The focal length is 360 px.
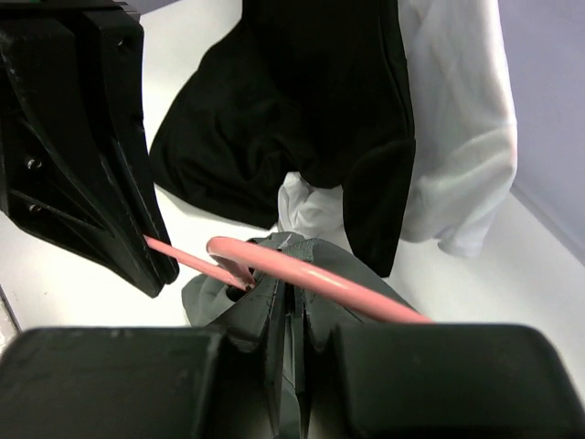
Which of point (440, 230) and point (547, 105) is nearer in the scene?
point (440, 230)

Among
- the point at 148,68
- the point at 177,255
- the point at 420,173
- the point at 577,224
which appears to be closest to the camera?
the point at 177,255

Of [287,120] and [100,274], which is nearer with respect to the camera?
[100,274]

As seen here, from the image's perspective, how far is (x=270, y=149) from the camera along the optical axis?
517mm

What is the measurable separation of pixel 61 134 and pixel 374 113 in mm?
258

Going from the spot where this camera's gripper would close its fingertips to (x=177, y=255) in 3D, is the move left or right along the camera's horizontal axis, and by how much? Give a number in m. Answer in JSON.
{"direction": "left", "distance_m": 0.054}

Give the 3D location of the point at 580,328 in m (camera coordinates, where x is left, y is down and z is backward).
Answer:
(-0.416, 0.158, -0.508)

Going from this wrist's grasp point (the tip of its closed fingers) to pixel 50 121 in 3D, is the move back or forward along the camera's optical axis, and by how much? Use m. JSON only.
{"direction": "back", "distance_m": 0.021}

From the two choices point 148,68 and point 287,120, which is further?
point 148,68

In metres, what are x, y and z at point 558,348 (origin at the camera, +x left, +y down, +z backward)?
(-0.024, 0.012, -0.032)

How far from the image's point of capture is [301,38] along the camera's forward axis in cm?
44.9

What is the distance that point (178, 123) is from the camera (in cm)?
54.8

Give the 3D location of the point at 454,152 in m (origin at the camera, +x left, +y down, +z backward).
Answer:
(-0.152, -0.060, -0.328)

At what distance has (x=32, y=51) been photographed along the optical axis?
0.114 metres

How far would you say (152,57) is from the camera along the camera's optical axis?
2.062 feet

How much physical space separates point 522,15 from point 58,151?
1.870 feet

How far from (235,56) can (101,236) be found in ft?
1.667

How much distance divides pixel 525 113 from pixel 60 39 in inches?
23.67

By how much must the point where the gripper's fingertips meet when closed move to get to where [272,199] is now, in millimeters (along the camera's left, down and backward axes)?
(23, -46, -361)

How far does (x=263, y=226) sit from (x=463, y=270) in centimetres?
30.0

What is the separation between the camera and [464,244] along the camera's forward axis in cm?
33.8

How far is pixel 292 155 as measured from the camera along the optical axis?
1.645 ft

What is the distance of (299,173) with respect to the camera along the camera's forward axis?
51.3 cm

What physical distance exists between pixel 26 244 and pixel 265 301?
52.1 centimetres

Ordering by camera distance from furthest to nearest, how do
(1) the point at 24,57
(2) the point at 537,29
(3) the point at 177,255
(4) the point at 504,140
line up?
(2) the point at 537,29
(4) the point at 504,140
(3) the point at 177,255
(1) the point at 24,57

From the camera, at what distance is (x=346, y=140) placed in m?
0.399

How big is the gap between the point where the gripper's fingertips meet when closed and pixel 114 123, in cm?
9.6
